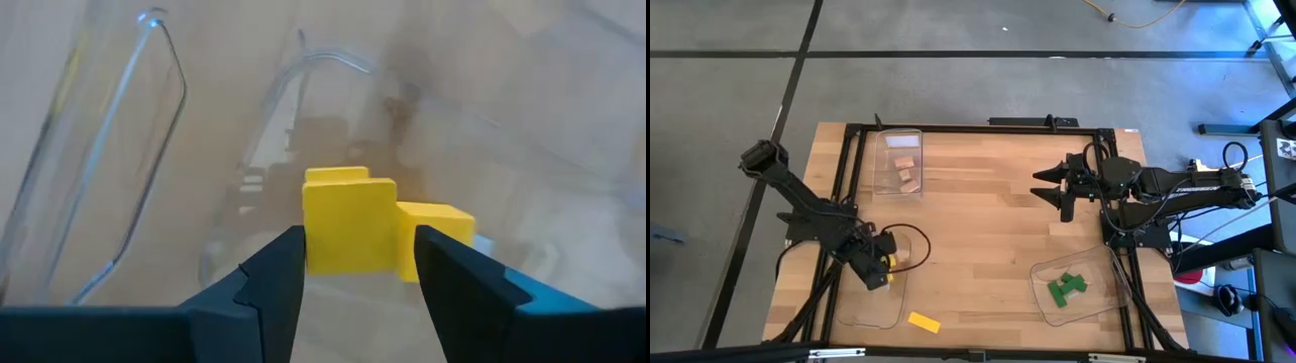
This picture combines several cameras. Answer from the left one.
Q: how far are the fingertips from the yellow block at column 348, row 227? 11 mm, roughly.
